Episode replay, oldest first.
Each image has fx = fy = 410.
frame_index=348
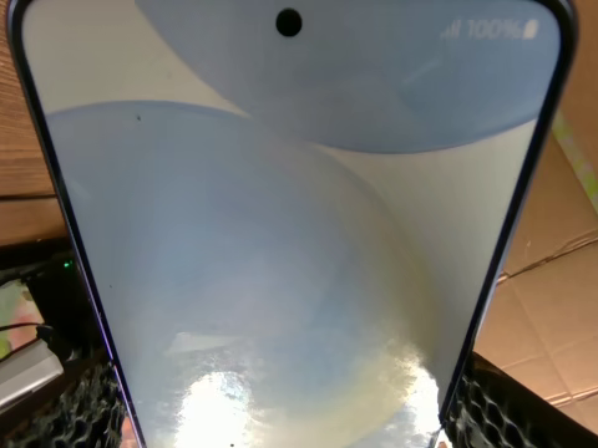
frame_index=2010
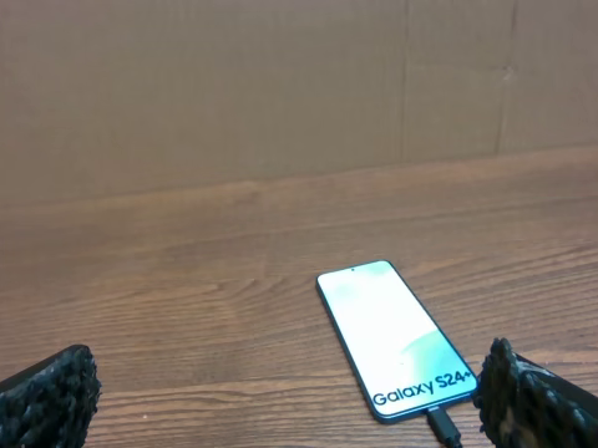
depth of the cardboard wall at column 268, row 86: 0.565 meters
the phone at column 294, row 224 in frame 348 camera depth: 0.065 meters
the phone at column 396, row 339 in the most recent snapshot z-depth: 0.308 meters
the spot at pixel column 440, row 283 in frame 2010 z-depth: 0.373 meters
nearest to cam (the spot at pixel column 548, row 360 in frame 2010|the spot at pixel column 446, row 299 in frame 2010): The spot at pixel column 548, row 360 in frame 2010
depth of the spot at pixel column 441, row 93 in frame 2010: 0.578 meters
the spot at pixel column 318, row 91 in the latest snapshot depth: 0.570 meters
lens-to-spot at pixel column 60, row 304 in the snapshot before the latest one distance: 0.476 meters
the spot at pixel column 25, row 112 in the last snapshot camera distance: 0.568 meters
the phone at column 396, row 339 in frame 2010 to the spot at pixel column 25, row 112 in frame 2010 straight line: 0.586 meters
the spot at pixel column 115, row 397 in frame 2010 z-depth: 0.297 meters
